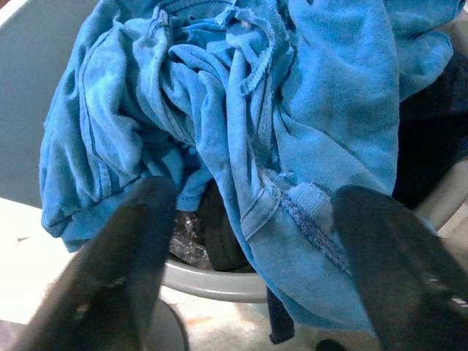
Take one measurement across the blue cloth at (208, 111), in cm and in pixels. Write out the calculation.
Actual span ≈ 19.6 cm
Endpoints: (66, 70), (395, 166)
Apparent span = √((395 - 66)² + (166 - 70)²) = 343 px
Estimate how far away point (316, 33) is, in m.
0.141
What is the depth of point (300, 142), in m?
0.132
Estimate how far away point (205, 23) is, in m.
0.169
